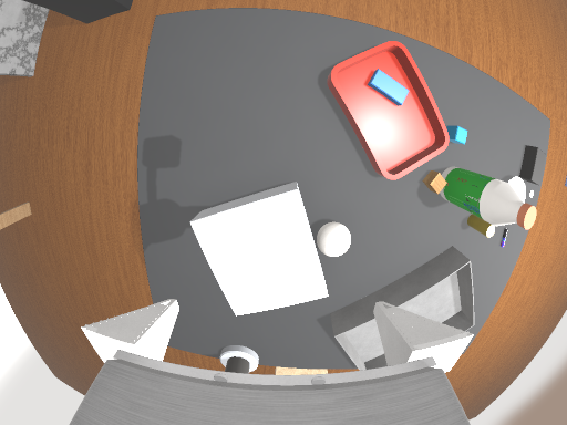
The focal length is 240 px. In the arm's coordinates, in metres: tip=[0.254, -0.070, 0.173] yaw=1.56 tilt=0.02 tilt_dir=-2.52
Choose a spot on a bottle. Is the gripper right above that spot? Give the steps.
Bottle: pixel (486, 198)
Spot straight below the gripper: (283, 203)
Gap right in the picture ≈ 0.265 m
Gap up in the picture ≈ 0.032 m
Picture right, in the arm's axes = (cos(yaw), sin(yaw)) = (cos(1.56), sin(1.56)) = (0.011, 1.000)
Picture up, in the arm's axes = (-sin(yaw), cos(yaw)) = (-1.000, 0.011)
Move = gap right × picture right + gap up × picture up = 0.265 × (0.011, 1.000) + 0.032 × (-1.000, 0.011) = (-0.029, 0.265) m
Target = tip + move = (0.254, -0.070) + (-0.029, 0.265) = (0.225, 0.195) m
Length of the move = √((-0.029)² + 0.265²) = 0.267 m
Lined up (within 0.02 m)? 0.267 ≥ 0.02, so no
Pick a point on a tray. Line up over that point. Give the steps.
Tray: pixel (383, 118)
Spot straight below the gripper: (283, 203)
Gap right in the picture ≈ 0.149 m
Gap up in the picture ≈ 0.120 m
Picture right, in the arm's axes = (cos(yaw), sin(yaw)) = (cos(1.56), sin(1.56)) = (0.011, 1.000)
Picture up, in the arm's axes = (-sin(yaw), cos(yaw)) = (-1.000, 0.011)
Move = gap right × picture right + gap up × picture up = 0.149 × (0.011, 1.000) + 0.120 × (-1.000, 0.011) = (-0.118, 0.150) m
Target = tip + move = (0.254, -0.070) + (-0.118, 0.150) = (0.136, 0.080) m
Length of the move = √((-0.118)² + 0.150²) = 0.191 m
Already lined up (within 0.02 m)? 0.191 ≥ 0.02, so no
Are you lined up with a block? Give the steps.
Block: pixel (388, 87)
Spot straight below the gripper: (283, 203)
Gap right in the picture ≈ 0.148 m
Gap up in the picture ≈ 0.166 m
Picture right, in the arm's axes = (cos(yaw), sin(yaw)) = (cos(1.56), sin(1.56)) = (0.011, 1.000)
Picture up, in the arm's axes = (-sin(yaw), cos(yaw)) = (-1.000, 0.011)
Move = gap right × picture right + gap up × picture up = 0.148 × (0.011, 1.000) + 0.166 × (-1.000, 0.011) = (-0.164, 0.150) m
Target = tip + move = (0.254, -0.070) + (-0.164, 0.150) = (0.090, 0.080) m
Length of the move = √((-0.164)² + 0.150²) = 0.222 m
Lined up (within 0.02 m)? 0.222 ≥ 0.02, so no
